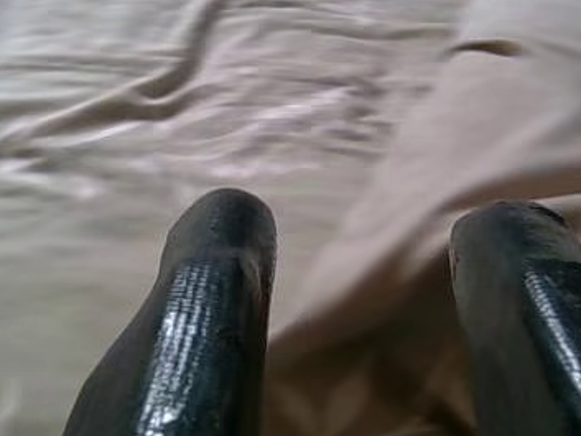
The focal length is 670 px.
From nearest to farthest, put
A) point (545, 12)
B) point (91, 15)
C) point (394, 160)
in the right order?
point (394, 160), point (545, 12), point (91, 15)

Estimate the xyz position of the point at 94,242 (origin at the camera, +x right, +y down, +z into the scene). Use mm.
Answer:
(-107, 14, 372)

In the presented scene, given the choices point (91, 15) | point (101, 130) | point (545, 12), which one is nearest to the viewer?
point (545, 12)

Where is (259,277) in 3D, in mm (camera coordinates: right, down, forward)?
(-3, 7, 79)

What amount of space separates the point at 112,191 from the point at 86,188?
16 mm

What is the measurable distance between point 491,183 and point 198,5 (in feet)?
1.25

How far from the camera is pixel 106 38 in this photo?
1.673 feet

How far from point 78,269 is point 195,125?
0.14 metres

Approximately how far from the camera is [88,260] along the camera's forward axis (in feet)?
1.19

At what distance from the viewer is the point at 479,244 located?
0.296 ft

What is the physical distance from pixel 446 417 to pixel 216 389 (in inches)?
8.35

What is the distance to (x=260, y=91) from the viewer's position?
479mm

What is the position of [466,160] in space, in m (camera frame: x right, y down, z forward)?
(0.070, -0.023, 0.261)

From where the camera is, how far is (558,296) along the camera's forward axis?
0.07 m

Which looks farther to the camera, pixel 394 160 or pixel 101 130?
pixel 101 130

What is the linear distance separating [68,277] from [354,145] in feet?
0.65

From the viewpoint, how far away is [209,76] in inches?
19.24

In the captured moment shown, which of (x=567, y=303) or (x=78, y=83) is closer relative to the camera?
(x=567, y=303)

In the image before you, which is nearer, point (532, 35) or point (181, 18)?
point (532, 35)

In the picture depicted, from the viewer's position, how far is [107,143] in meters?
0.43

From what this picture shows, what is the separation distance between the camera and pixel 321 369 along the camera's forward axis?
0.26 metres

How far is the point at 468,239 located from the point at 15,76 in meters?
0.45

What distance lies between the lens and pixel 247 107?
18.31 inches
